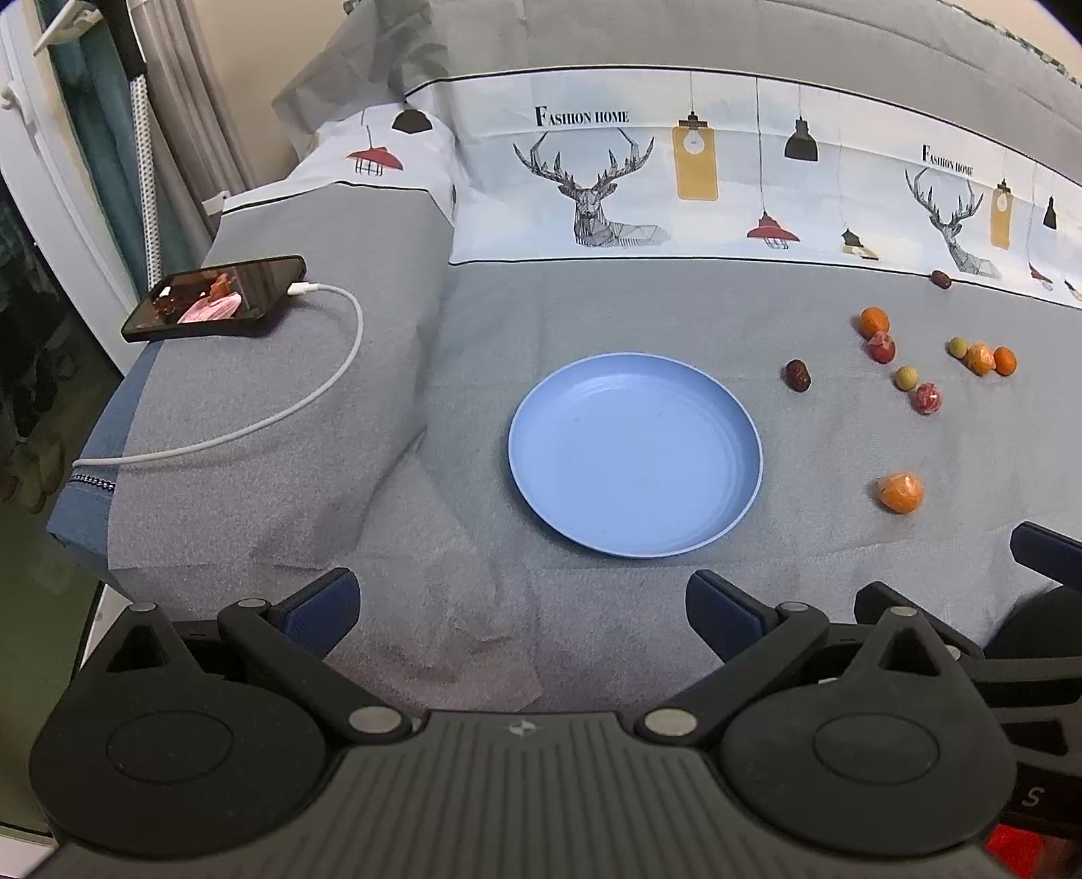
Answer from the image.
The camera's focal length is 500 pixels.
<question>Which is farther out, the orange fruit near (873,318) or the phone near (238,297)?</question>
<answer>The orange fruit is further away.</answer>
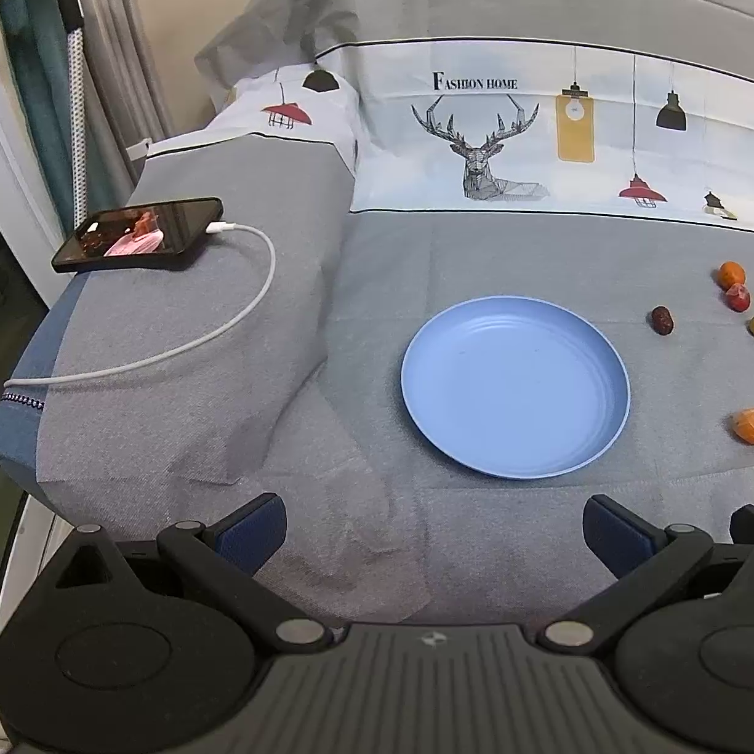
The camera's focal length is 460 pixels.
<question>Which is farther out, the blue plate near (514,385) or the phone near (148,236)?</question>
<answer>The blue plate is further away.</answer>
